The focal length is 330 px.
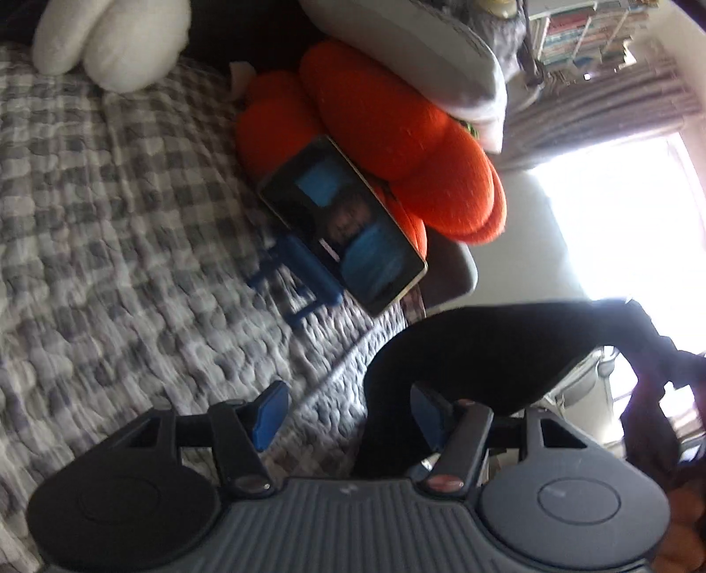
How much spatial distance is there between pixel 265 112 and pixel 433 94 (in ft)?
0.59

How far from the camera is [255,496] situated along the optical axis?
5.6 cm

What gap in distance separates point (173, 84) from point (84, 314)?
0.871ft

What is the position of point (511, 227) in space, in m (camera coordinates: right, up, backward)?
(1.023, 0.524, -1.842)

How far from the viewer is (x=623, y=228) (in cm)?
155.7

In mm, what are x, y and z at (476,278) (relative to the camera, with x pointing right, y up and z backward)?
(266, 67, -645)

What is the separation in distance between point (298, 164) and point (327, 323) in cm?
17.3

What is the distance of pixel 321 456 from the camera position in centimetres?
24.5

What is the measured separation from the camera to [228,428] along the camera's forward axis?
0.08m

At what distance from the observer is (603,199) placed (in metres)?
1.57

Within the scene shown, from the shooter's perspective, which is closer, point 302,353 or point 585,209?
point 302,353

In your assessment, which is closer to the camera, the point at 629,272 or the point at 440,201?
the point at 440,201

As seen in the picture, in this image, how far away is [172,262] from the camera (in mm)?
214

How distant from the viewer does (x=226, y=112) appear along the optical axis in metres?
0.34

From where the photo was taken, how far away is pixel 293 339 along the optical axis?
29.4 centimetres

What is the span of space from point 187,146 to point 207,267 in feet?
0.39

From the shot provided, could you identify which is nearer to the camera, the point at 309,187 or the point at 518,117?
the point at 309,187
